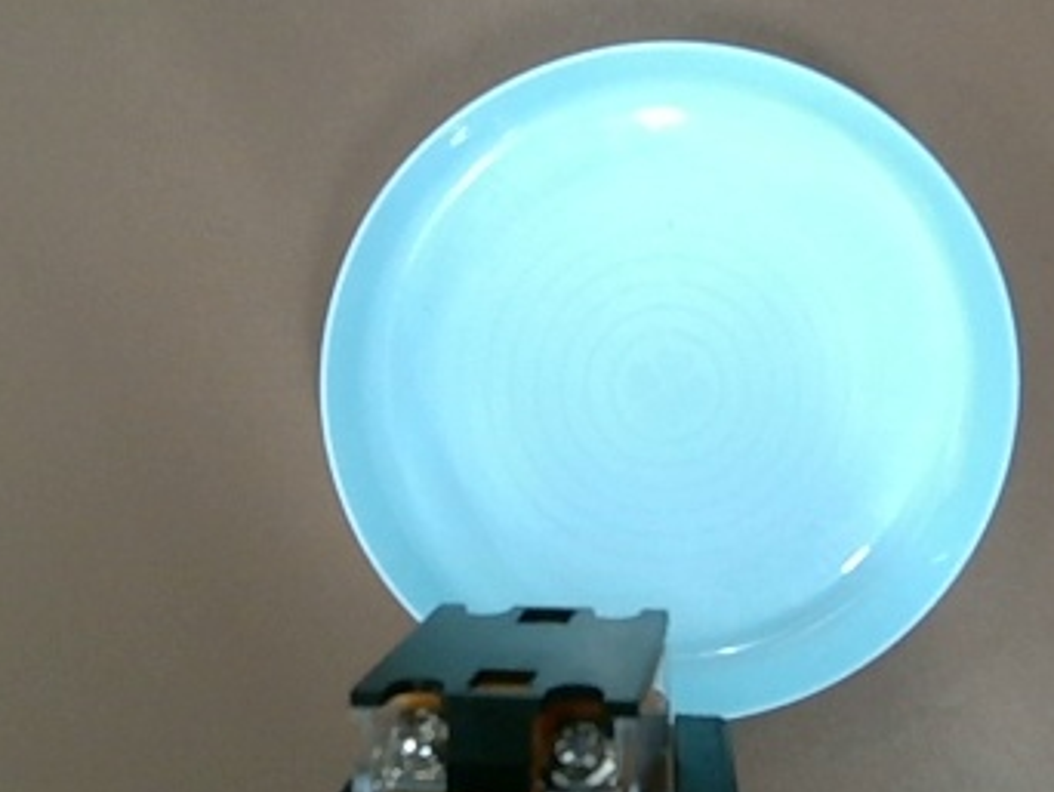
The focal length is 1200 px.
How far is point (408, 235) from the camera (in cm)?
32.0
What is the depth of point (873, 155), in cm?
31.5
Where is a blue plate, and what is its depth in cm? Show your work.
Location: (667, 346)
Opposite edges: (352, 248), (1002, 480)
Span in pixels = √((1002 − 352)² + (480 − 248)²) = 690 px
True span ≈ 18.4 cm
Depth = focal length × true span ÷ span in pixels = 1200 × 18.4 ÷ 690 = 32.0 cm
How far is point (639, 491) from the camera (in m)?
0.337
